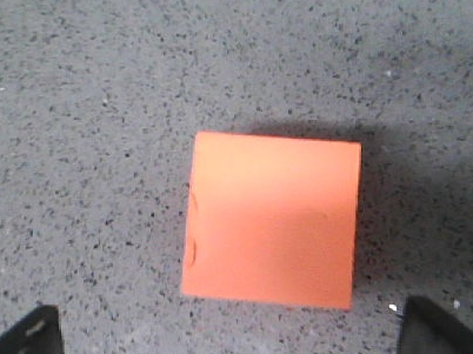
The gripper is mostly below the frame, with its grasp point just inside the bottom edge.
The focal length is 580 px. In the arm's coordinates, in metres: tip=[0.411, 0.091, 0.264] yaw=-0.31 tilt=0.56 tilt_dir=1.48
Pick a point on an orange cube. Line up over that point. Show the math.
Orange cube: pixel (272, 209)
Spot straight below the gripper: (287, 317)
Offset right in the picture ≈ 0.000 m
Offset up in the picture ≈ 0.041 m
Picture right, in the arm's axes = (cos(yaw), sin(yaw)) = (cos(-0.31), sin(-0.31)) = (0.952, -0.305)
Picture up, in the arm's axes = (-sin(yaw), cos(yaw)) = (0.305, 0.952)
Move = offset right · picture right + offset up · picture up = 0.000 · (0.952, -0.305) + 0.041 · (0.305, 0.952) = (0.013, 0.039) m
Target = tip + move = (0.411, 0.091) + (0.013, 0.039) = (0.424, 0.130) m
Length of the move = √(0.013² + 0.039²) = 0.041 m
Already lined up (within 0.02 m)? 0.041 ≥ 0.02, so no
